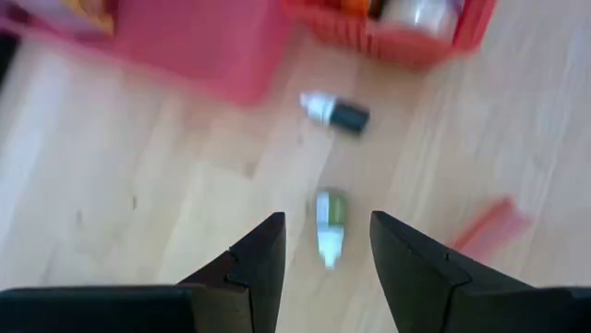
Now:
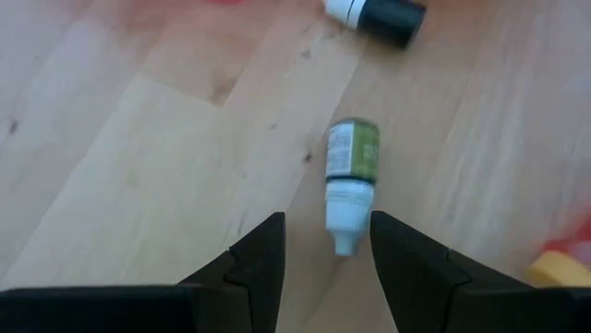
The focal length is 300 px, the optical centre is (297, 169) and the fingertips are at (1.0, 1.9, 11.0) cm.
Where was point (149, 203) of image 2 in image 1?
[217, 243]
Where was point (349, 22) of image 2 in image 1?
[323, 123]
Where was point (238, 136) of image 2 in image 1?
[263, 198]
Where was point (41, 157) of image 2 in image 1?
[153, 219]
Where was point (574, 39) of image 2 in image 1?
[467, 121]
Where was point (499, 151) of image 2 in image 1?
[419, 199]
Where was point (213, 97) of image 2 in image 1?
[245, 174]
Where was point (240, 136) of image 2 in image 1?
[264, 198]
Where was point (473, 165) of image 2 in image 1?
[404, 208]
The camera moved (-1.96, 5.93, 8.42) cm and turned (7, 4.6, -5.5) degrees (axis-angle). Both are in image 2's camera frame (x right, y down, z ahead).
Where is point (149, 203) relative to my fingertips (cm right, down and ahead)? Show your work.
Match in image 1: (217, 243)
Lens distortion: small
Without the rotation = (217, 243) rotated by (-7, -4.6, 5.5) degrees = (178, 276)
Parallax in y = 276 - 203 = 73 px
Pixels from centre = 276 - 169 = 107 px
Depth = (focal length * move down - pixels from centre * move ahead) / parallax = (300 * 5.93 - 107 * 8.42) / 73 = (1779 - 900.94) / 73 = 878.06 / 73 = 12.0 cm
Right of the camera = (x - centre x) * depth / focal length = (149 - 297) * 12.0 / 300 = -5.9 cm
Down from the camera = (y - centre y) * depth / focal length = (203 - 169) * 12.0 / 300 = 1.4 cm
From the fingertips = (right, down, depth) - fingertips = (-5.9, 1.4, 12.0) - (1.0, 1.9, 11.0) = (-6.9, -0.5, 1.0) cm
Between the fingers? no
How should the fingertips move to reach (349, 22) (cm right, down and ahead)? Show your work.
Match in image 1: (323, 123)
Lens distortion: small
Without the rotation = (323, 123) rotated by (-7, -4.6, 5.5) degrees = (301, 162)
Parallax in y = 162 - 22 = 140 px
Pixels from centre = 162 - 169 = -7 px
Depth = (focal length * move down - pixels from centre * move ahead) / parallax = (300 * 5.93 - (-7) * 8.42) / 140 = (1779 - (-58.94)) / 140 = 1837.94 / 140 = 13.1 cm
Right of the camera = (x - centre x) * depth / focal length = (349 - 297) * 13.1 / 300 = 2.3 cm
Down from the camera = (y - centre y) * depth / focal length = (22 - 169) * 13.1 / 300 = -6.4 cm
From the fingertips = (right, down, depth) - fingertips = (2.3, -6.4, 13.1) - (1.0, 1.9, 11.0) = (1.3, -8.3, 2.1) cm
Between the fingers? no
